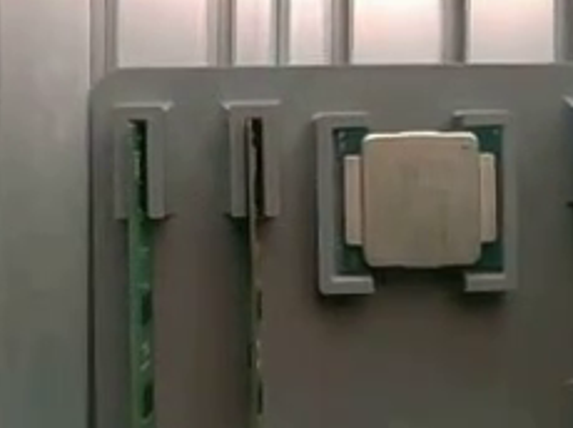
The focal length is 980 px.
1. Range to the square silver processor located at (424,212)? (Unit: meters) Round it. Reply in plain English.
Relative to the camera, the square silver processor located at (424,212) sits at a depth of 0.31 m.
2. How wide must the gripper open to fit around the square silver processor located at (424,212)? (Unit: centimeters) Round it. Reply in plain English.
The real-world width of the square silver processor located at (424,212) is close to 5 cm.
